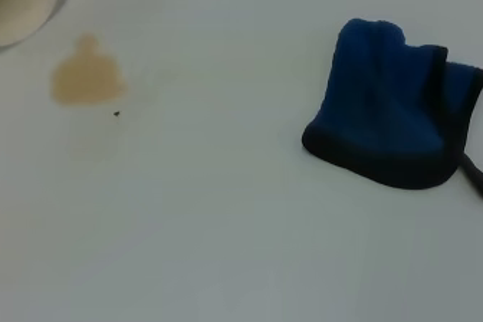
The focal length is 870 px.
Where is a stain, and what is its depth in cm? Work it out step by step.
Position in the image: (88, 78)
Edges: (63, 104), (111, 56)
Size in the image = sqrt((111 - 63)**2 + (104 - 56)**2) = 68 px
Physical size ~ 5.1 cm
Depth = focal length * physical size / size in the image = 870 * 5.1 / 68 = 65.2 cm
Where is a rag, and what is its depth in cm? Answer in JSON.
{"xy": [394, 105], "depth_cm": 57.7}
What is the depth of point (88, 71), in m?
0.623
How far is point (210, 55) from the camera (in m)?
0.628
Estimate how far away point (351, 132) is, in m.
0.571
